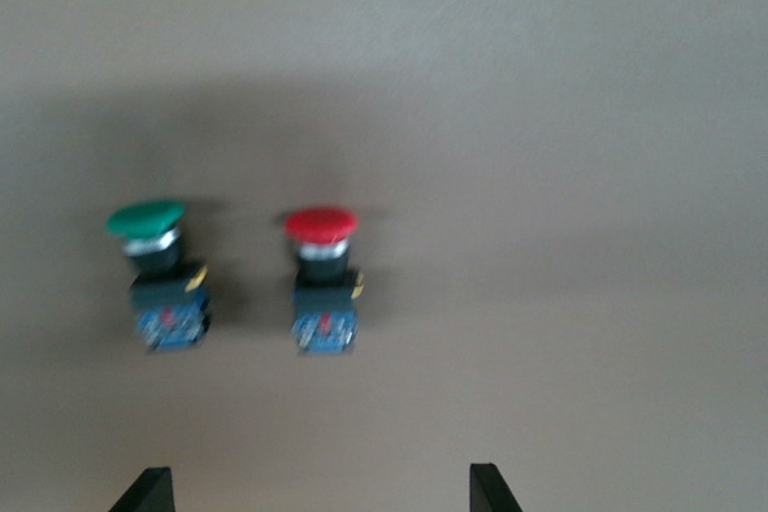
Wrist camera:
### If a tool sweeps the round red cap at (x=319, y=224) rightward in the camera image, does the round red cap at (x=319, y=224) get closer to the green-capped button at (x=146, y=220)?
No

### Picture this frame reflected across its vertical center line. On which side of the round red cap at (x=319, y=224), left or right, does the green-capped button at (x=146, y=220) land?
Right

